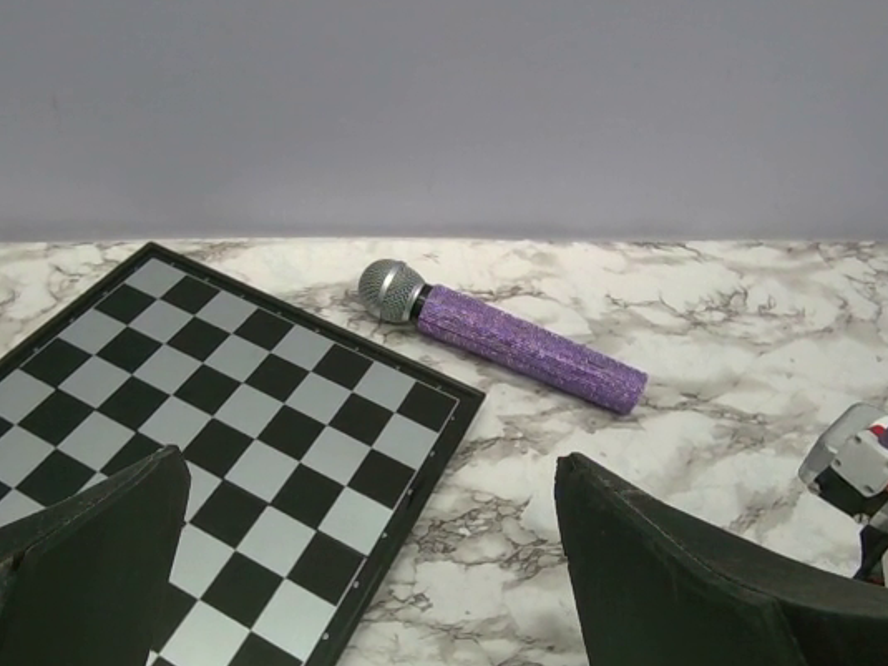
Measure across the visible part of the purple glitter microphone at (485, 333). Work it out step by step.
True size ≈ 23.9 cm
Opposite edges: (360, 276), (637, 403)
Apparent size = √((637 − 360)² + (403 − 276)²) = 305 px
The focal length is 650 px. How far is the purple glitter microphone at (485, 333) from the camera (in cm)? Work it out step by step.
Depth = focal length × true size ÷ apparent size = 650 × 23.9 ÷ 305 = 50.9 cm
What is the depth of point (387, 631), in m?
0.394
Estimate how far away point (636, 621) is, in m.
0.100
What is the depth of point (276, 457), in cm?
43.9
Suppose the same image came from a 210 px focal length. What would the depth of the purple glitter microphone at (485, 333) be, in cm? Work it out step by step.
Depth = focal length × true size ÷ apparent size = 210 × 23.9 ÷ 305 = 16.5 cm
